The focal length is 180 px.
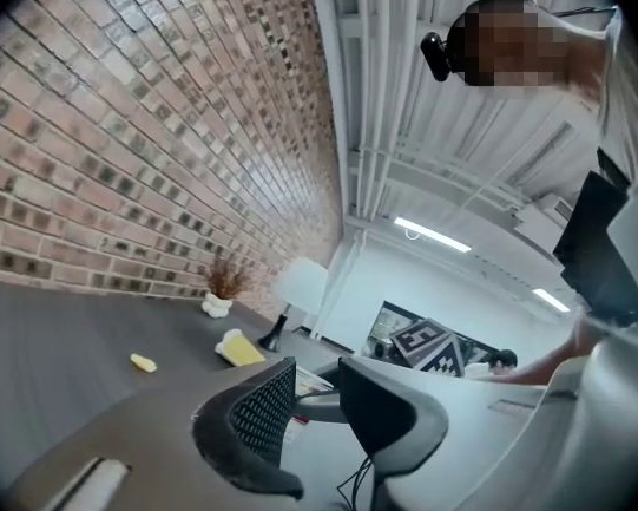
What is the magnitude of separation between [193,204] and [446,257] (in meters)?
3.708

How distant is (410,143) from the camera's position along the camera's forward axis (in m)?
1.794

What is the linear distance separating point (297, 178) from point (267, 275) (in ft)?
2.612

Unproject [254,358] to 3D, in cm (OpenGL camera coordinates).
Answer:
(-15.9, -25.3, -38.5)

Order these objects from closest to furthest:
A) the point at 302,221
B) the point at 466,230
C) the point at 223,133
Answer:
the point at 223,133, the point at 302,221, the point at 466,230

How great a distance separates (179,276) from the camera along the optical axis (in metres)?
0.652

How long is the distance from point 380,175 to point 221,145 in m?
1.920

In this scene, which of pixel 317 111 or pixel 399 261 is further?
pixel 399 261

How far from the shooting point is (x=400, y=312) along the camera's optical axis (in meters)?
3.521

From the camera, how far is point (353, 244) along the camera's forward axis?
3.826m

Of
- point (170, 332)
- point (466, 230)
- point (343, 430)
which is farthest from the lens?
point (466, 230)

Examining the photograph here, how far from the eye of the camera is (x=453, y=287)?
3.330 meters

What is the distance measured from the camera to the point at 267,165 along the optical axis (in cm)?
90.6

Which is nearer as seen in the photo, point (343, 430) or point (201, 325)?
point (343, 430)

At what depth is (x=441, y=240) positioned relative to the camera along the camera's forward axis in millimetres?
2257

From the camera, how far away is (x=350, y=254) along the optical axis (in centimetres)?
375.4

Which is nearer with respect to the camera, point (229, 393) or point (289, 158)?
point (229, 393)

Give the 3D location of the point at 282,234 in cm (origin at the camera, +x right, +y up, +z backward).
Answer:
(-29.0, 17.1, -140.1)

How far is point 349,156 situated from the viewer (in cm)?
225.4

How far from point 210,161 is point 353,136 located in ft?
6.861

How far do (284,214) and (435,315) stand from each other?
3.710 m

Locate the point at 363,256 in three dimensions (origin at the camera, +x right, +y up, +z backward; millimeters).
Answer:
(966, -22, -3797)

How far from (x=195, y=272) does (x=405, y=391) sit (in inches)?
35.64
